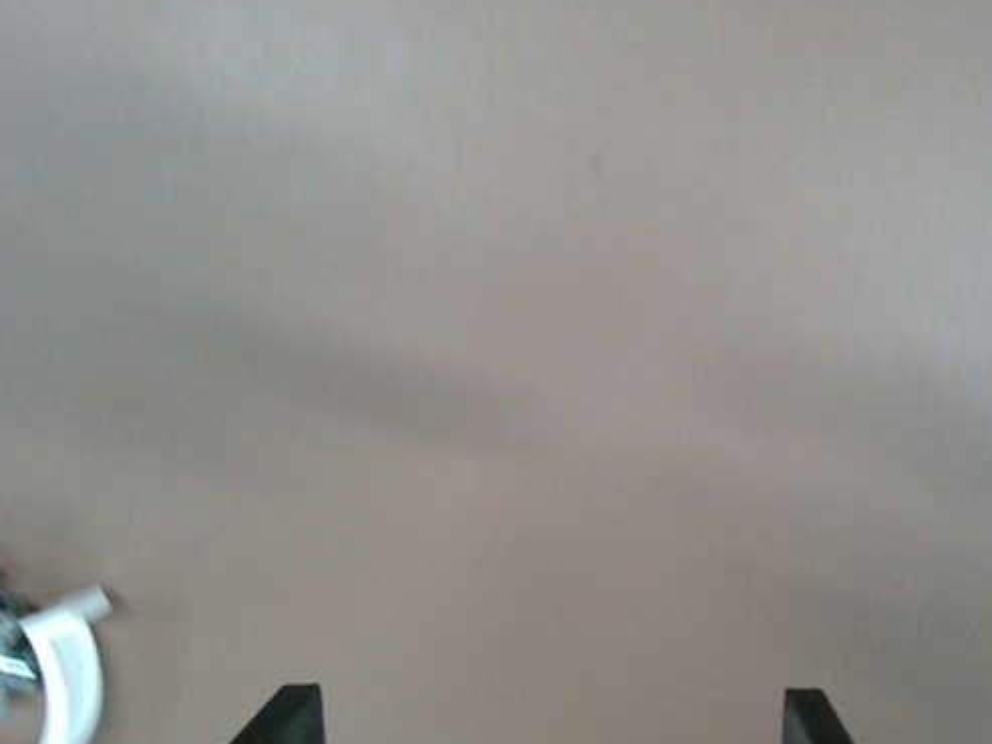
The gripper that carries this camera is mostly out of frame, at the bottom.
The left/right gap between the gripper fingers and the white arc-shaped clip at x=61, y=638 measures 243 mm left.
For the fingertips to be even with the white arc-shaped clip at x=61, y=638, the arm must advance 194 mm.
